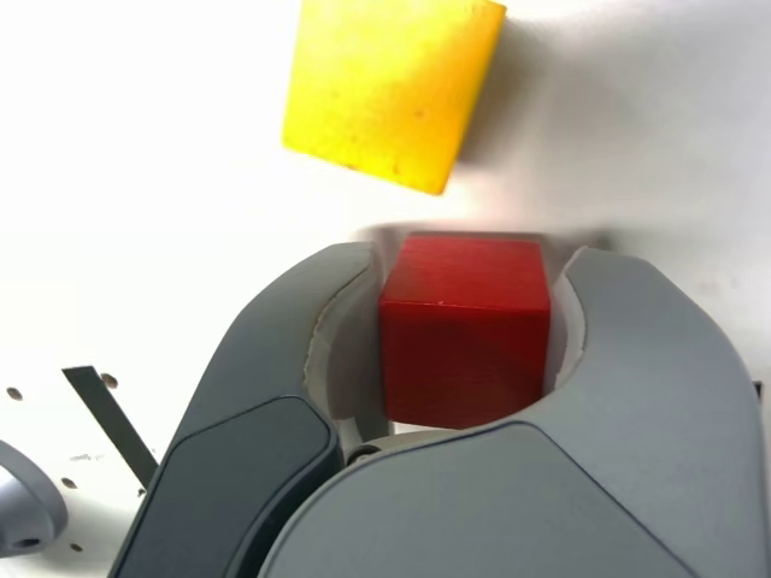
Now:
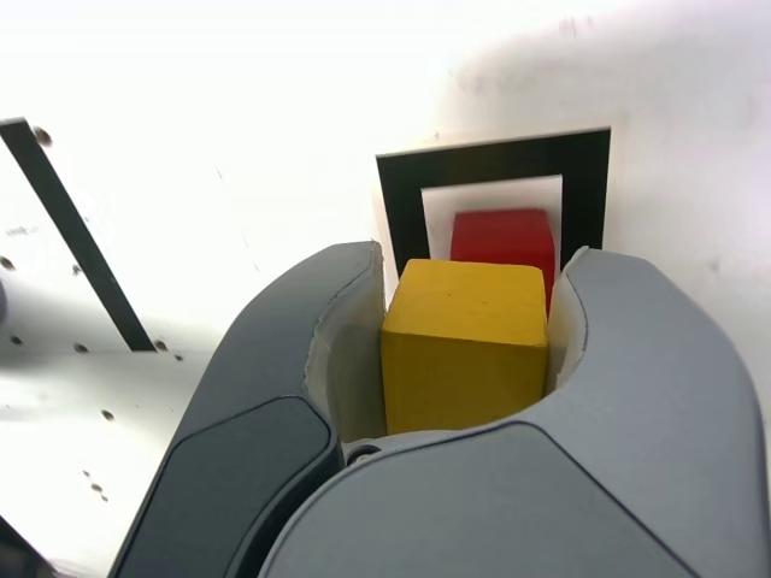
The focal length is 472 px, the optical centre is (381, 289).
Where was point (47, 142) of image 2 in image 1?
[114, 384]
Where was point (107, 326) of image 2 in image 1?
hidden
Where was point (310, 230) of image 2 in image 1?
hidden
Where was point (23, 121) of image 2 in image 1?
[91, 368]
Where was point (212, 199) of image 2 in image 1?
hidden
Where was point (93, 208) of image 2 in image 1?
[158, 441]
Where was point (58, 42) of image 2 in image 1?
[128, 304]
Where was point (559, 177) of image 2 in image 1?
hidden
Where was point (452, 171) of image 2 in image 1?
hidden
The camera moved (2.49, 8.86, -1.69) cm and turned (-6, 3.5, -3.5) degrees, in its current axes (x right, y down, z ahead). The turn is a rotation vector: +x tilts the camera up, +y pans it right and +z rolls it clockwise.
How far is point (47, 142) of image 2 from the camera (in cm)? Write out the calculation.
In image 1: (114, 384)
Lens distortion: small
Without the rotation = (114, 384) rotated by (6, -3.5, 3.5) degrees = (75, 318)
Shift in y = 318 - 142 = 176 px
Pixels from centre = 318 - 289 = 29 px
Depth = (focal length * move down - pixels from centre * move ahead) / shift = (472 * 8.86 - 29 * (-1.69)) / 176 = (4181.92 - (-49.01)) / 176 = 4230.93 / 176 = 24.0 cm
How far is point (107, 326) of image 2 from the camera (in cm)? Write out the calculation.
In image 1: hidden, so can't triangulate
Depth by eye: about 30.2 cm
